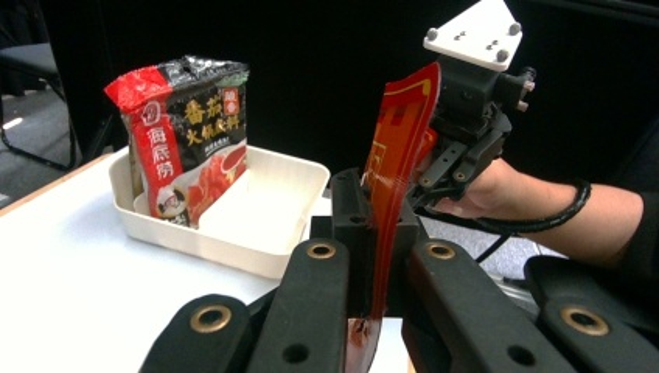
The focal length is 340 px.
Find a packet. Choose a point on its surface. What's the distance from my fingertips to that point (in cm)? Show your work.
Where the fingertips would meet: at (358, 209), depth: about 11.4 cm
Packet: at (177, 97), depth: about 34.3 cm
Ahead = object depth - fingertip depth = 34.3 - 11.4 = 22.9 cm
Right of the fingertips: about -16.5 cm
Down from the fingertips: about -9.9 cm
Distance = sqrt(ahead^2 + right^2 + down^2) = sqrt(22.9^2 + (-16.5)^2 + (-9.9)^2) = 29.9 cm
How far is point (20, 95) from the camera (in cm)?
202.7
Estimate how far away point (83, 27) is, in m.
1.199
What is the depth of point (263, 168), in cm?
46.5
